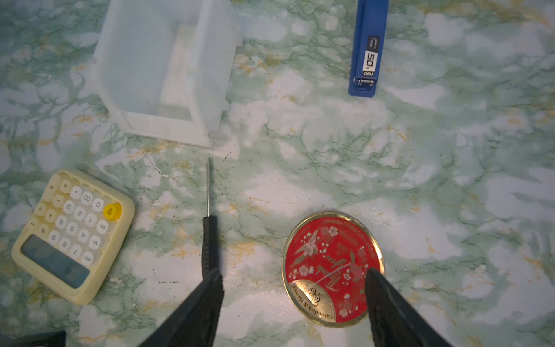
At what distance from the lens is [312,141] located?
0.242m

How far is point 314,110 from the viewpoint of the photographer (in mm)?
247

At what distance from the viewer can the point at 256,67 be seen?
0.264 metres

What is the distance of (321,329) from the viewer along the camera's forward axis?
0.213 metres

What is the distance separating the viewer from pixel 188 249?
0.242 metres

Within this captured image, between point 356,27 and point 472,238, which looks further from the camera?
point 356,27

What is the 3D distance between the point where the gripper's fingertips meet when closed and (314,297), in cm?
11.2

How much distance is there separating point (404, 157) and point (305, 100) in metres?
0.135

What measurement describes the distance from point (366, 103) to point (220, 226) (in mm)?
230

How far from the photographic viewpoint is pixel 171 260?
243 millimetres

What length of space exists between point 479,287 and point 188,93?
0.345 m

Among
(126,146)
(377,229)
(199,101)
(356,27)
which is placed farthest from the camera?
(126,146)

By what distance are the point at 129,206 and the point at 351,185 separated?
0.277m

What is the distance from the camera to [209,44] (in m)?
0.200

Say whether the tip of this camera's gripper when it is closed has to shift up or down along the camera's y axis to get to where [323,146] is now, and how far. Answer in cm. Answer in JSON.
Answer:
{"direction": "up", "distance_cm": 7.6}

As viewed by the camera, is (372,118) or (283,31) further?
(283,31)

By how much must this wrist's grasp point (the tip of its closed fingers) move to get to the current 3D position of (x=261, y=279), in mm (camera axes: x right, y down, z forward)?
(-30, 72, 133)

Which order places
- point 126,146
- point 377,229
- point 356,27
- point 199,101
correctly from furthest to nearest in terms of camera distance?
point 126,146
point 356,27
point 377,229
point 199,101

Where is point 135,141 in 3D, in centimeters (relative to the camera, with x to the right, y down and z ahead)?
(-21.6, -3.5, 27.2)

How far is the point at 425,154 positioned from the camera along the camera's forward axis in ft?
0.736

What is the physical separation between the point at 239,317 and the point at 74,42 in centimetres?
45.8

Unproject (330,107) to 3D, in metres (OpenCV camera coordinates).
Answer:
(0.053, -0.072, 0.245)

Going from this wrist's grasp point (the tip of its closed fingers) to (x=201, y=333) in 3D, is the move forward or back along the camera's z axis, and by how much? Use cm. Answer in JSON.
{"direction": "back", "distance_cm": 1.9}

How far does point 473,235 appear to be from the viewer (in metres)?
0.207

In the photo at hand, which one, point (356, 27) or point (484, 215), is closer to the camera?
point (484, 215)

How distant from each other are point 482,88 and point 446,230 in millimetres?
163

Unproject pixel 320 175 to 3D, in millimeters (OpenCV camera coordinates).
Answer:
(39, 8, 235)
